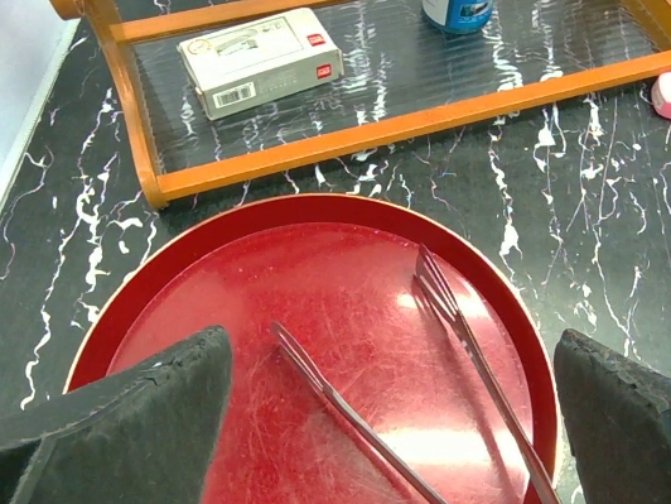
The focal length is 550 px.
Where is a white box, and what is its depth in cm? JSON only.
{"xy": [259, 61], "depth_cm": 41.2}
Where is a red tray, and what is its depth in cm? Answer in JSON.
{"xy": [297, 260], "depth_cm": 39.7}
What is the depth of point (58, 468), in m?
0.071
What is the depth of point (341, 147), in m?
0.419
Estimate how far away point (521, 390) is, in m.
0.363
